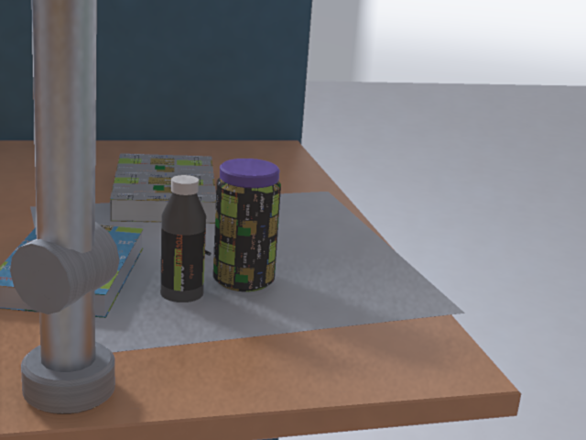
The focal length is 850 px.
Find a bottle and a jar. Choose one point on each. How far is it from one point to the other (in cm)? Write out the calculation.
Bottle: pixel (183, 242), depth ≈ 95.1 cm
Jar: pixel (246, 224), depth ≈ 97.7 cm
Offset across the image ≈ 7.2 cm
Depth offset = 97.7 - 95.1 = 2.6 cm
Distance = √(offset across the image² + depth offset²) = √(7.2² + 2.6²) = 7.7 cm
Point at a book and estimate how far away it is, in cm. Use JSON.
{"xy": [152, 185], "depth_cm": 124.6}
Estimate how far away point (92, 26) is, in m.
0.67
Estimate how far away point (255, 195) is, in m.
0.97
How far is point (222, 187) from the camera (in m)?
0.98
